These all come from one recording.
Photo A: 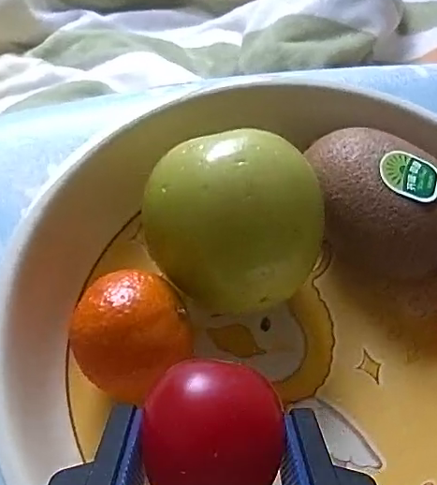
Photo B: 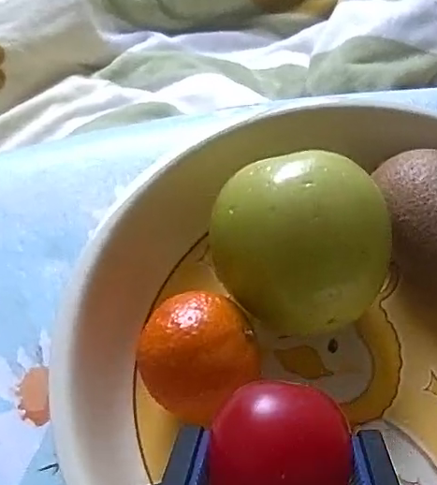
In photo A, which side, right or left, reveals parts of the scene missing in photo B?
right
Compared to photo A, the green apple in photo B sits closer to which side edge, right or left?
right
